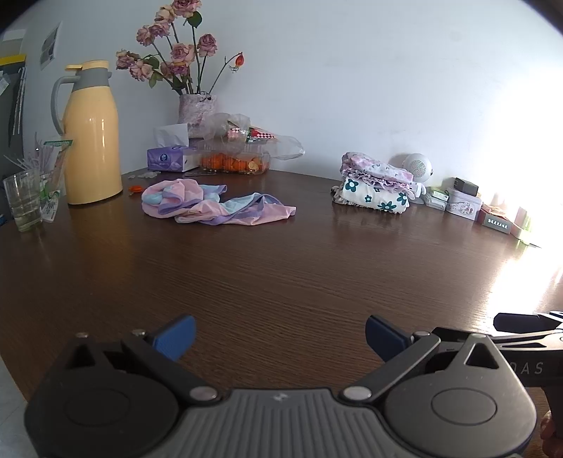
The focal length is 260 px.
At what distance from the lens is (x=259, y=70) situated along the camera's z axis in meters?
0.675

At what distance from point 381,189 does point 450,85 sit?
1.454 feet

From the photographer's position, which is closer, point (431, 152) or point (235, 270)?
point (235, 270)

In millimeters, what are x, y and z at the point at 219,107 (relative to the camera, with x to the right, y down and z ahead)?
(-212, -500, 767)

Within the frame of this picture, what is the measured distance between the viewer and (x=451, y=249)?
38.1 cm

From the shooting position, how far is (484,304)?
0.248 metres

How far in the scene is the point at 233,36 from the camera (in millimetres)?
635

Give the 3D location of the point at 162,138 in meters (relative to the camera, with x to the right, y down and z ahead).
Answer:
(-0.357, -0.347, 0.669)

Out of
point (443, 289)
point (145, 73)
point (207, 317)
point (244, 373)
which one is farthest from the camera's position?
point (145, 73)

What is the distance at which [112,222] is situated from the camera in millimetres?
359

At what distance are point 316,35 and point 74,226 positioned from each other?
0.788 meters

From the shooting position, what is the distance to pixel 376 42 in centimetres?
52.3

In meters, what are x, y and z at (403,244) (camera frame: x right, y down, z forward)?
(0.187, -0.017, 0.374)

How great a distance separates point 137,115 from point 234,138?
2.208 ft

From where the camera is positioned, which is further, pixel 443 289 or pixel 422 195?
pixel 422 195

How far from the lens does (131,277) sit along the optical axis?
0.798 feet

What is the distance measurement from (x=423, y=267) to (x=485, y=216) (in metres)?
0.439

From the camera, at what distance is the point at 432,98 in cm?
54.7

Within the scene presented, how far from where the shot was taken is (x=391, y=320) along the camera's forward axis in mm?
222

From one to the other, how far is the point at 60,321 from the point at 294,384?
21.2cm

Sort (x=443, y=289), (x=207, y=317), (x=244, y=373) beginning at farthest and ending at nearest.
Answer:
(x=443, y=289), (x=207, y=317), (x=244, y=373)

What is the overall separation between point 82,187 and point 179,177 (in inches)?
10.83

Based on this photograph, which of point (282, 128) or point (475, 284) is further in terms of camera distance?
point (282, 128)
